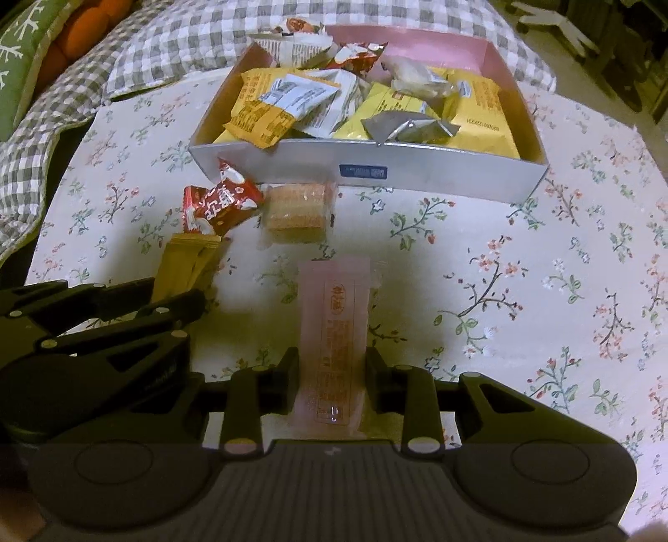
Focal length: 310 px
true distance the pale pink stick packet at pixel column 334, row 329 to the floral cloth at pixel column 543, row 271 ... 15.8 cm.
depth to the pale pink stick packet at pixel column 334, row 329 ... 13.4 cm.
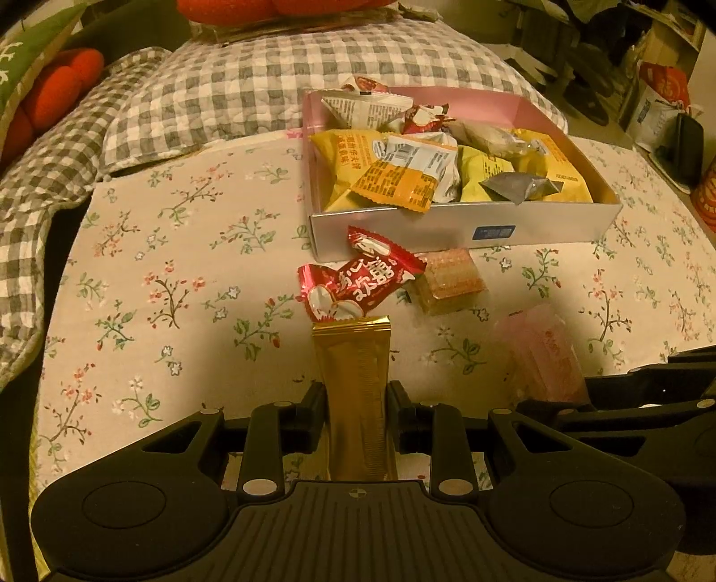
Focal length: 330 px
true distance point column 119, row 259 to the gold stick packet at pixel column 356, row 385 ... 22.9 cm.
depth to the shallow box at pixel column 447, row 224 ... 20.7 cm.
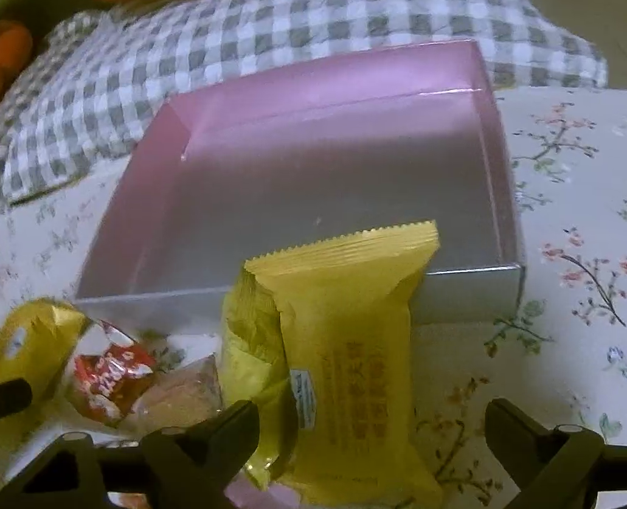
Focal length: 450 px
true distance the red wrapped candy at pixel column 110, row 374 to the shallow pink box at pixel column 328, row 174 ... 18.5 cm.
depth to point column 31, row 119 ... 41.4 cm.
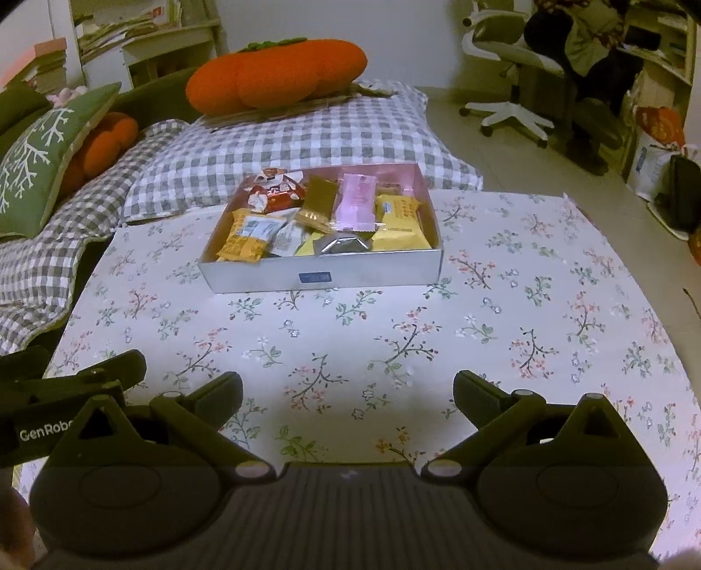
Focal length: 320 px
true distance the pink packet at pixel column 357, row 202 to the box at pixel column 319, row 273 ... 8.2 cm.
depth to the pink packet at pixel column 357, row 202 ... 32.2 cm.
